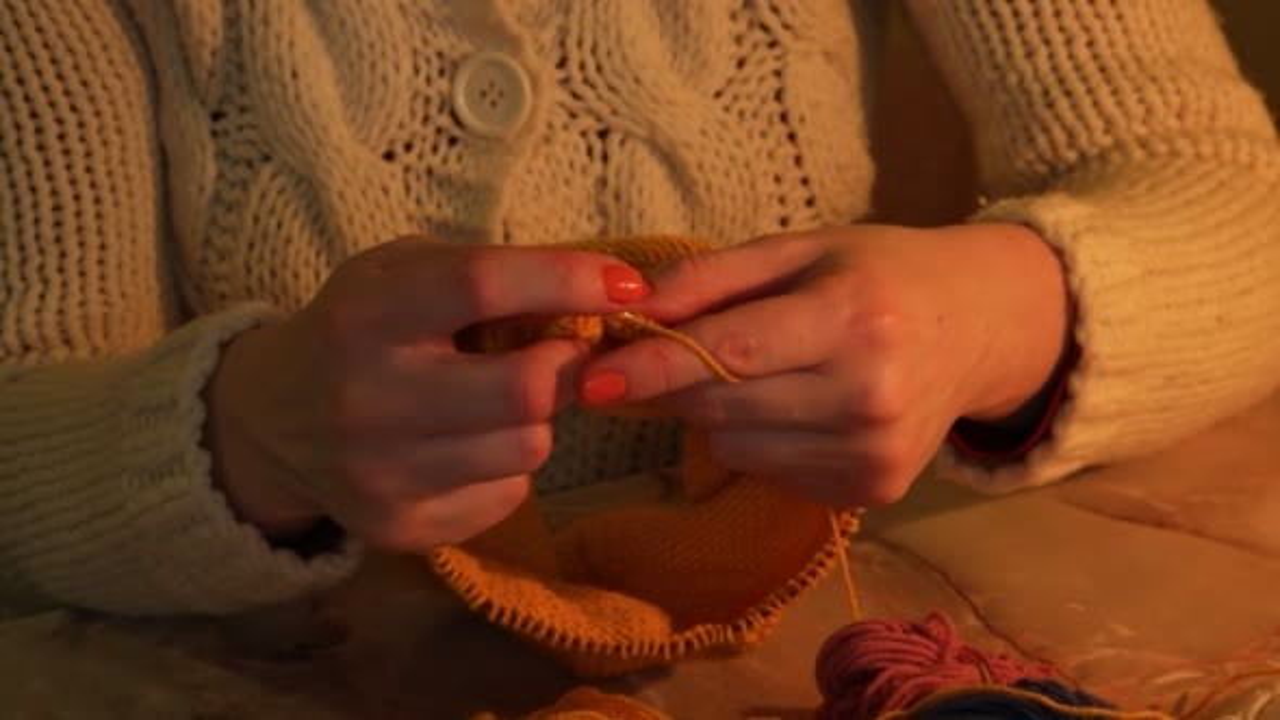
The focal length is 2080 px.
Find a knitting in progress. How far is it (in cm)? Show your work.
Pixel: (645, 549)
Opposite edges: (467, 341), (784, 606)
Apparent size = √((784 - 467)² + (606 - 341)²) = 413 px
Actual size ≈ 13.0 cm
Depth = focal length · actual size / apparent size = 2080 · 13.0 / 413 = 65.5 cm
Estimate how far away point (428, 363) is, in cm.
56.1
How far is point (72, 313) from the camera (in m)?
0.710
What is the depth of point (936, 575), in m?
0.686
